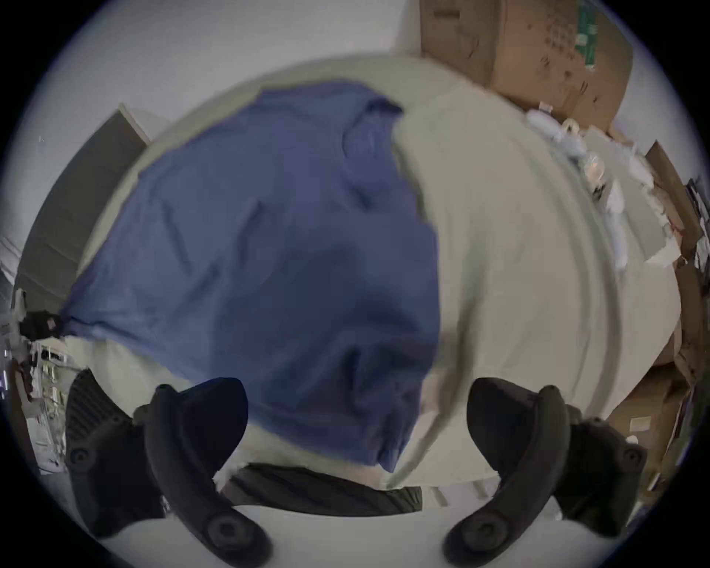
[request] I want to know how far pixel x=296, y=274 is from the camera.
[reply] 5.6 inches or so.
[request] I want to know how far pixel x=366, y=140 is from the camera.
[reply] 7.2 inches or so.
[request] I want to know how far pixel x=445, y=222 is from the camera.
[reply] 5.8 inches or so.
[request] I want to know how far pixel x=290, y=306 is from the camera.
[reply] 5.3 inches or so.
